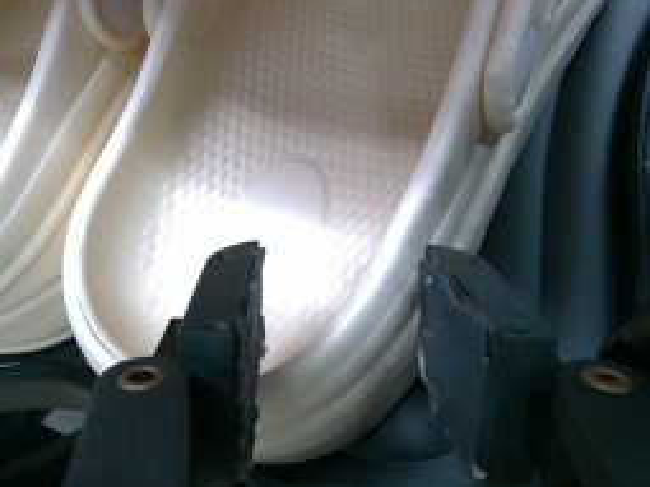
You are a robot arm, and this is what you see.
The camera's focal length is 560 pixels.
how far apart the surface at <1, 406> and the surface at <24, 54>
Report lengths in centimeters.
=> ~11.6 centimeters
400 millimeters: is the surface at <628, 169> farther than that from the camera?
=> no
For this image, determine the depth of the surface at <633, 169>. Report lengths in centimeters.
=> The surface at <633, 169> sits about 15.5 centimeters away.
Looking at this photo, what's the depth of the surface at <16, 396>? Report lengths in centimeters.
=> I'd estimate 15.9 centimeters.
